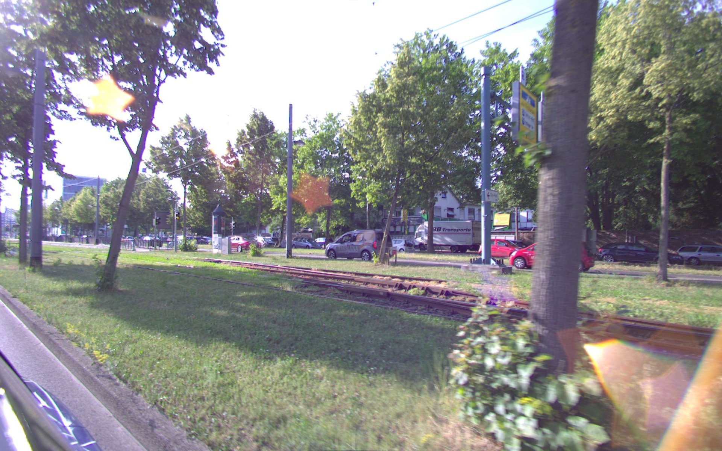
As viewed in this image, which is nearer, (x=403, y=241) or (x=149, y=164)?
(x=403, y=241)

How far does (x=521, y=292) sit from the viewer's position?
856cm

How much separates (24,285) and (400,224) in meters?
51.0

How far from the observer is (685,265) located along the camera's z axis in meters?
19.6

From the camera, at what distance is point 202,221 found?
51.3m

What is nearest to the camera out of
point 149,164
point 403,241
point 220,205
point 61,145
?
point 61,145

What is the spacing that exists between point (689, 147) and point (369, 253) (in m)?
17.2

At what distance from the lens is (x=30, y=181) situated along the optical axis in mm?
14791

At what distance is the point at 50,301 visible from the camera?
7.12 meters

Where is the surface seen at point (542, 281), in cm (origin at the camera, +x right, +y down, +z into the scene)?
(556, 166, 1115)

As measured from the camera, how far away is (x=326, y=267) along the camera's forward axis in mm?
16640

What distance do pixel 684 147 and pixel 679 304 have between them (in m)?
17.2

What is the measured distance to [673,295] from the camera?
8.33m

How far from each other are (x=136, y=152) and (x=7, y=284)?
5.22 meters

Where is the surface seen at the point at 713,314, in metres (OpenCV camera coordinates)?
(5.69, 1.39, 5.97)

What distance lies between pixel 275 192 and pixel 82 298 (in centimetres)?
3350

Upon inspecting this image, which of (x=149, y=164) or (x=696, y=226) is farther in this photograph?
(x=696, y=226)

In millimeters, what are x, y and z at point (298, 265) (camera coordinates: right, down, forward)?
(-2617, 1866, 17328)

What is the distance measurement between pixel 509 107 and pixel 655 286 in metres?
10.7

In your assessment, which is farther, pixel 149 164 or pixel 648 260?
pixel 149 164

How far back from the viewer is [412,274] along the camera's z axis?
43.8 ft

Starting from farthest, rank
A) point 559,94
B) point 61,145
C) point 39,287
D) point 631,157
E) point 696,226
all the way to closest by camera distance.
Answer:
1. point 696,226
2. point 631,157
3. point 61,145
4. point 39,287
5. point 559,94

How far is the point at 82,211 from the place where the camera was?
49.5 m
